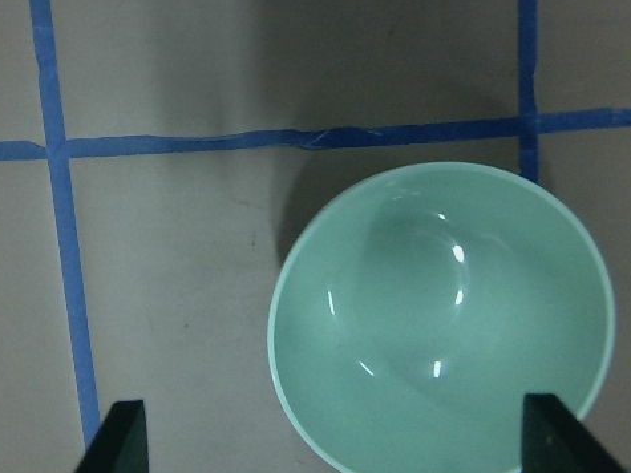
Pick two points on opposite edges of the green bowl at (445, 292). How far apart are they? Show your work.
Real span ≈ 14.8 cm
Edges: (305, 441), (569, 210)
Span in the image = √((569 − 305)² + (441 − 210)²) = 351 px
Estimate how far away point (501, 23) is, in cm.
30.6
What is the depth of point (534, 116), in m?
0.32
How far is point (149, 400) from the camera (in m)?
0.34
